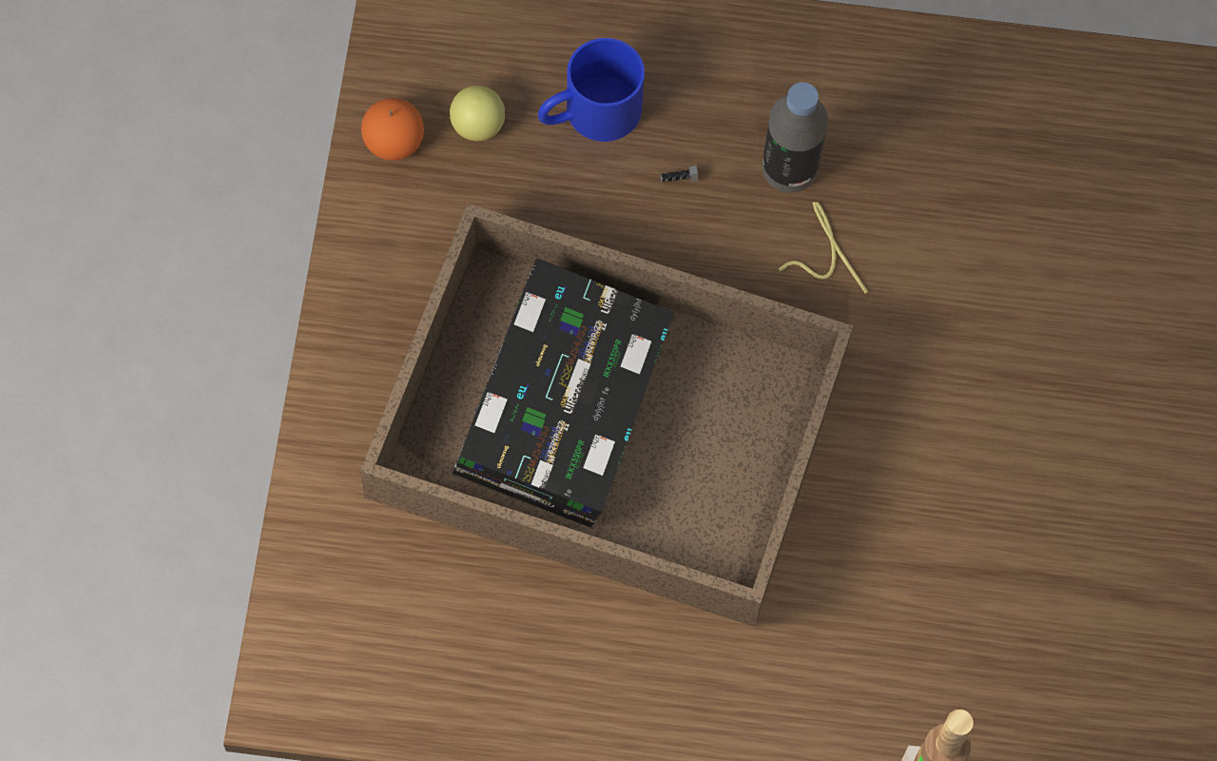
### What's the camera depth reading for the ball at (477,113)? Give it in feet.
around 9.1 feet

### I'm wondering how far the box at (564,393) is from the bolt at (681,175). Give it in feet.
around 1.0 feet

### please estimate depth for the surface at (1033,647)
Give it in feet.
around 8.7 feet

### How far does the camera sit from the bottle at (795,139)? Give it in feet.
around 8.9 feet

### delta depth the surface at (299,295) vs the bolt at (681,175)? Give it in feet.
around 2.8 feet

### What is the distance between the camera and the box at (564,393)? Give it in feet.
around 8.7 feet

